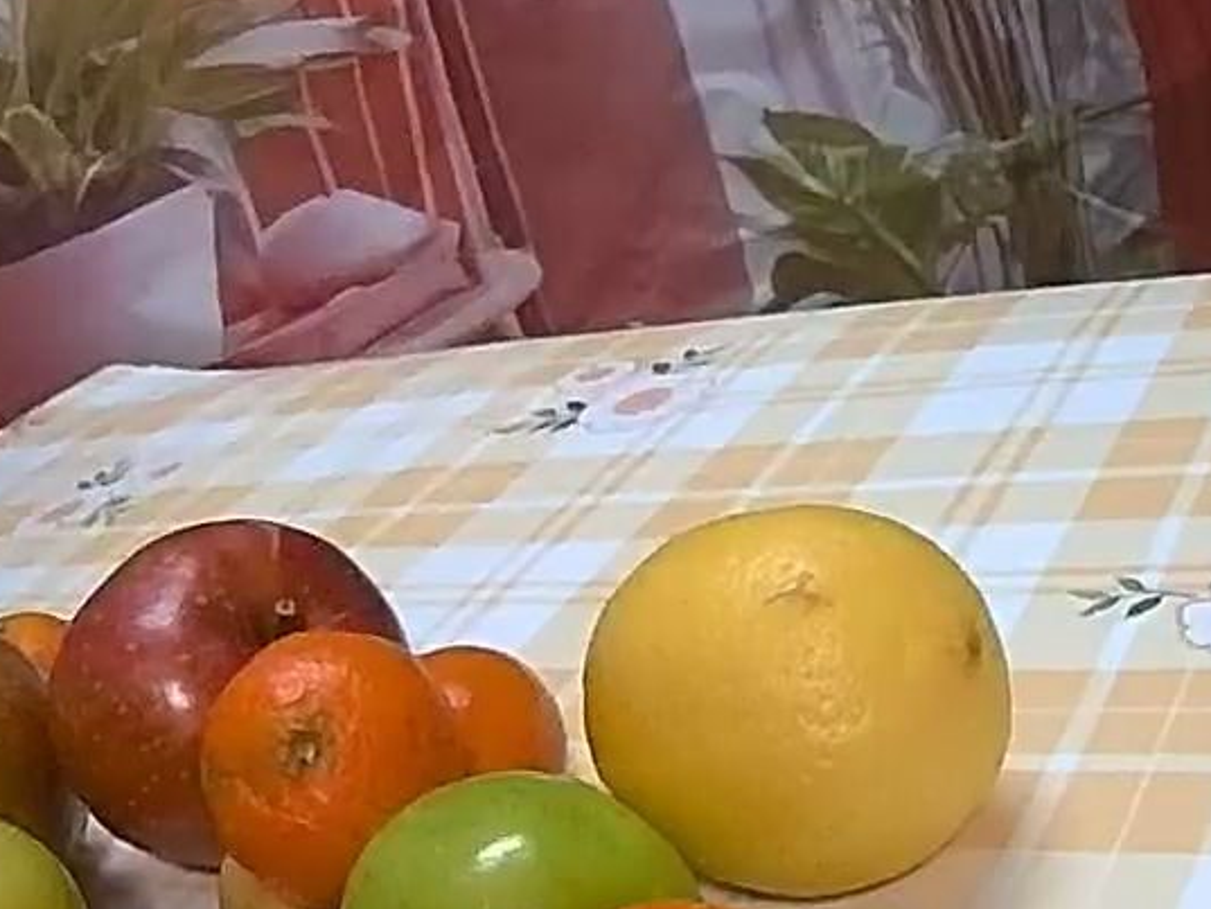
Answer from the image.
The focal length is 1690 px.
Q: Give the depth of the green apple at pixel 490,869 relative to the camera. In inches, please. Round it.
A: 8
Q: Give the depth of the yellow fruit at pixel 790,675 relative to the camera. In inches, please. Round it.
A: 8
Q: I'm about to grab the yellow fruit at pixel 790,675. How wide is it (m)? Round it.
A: 0.06
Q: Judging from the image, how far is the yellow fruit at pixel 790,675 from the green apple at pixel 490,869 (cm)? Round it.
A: 5
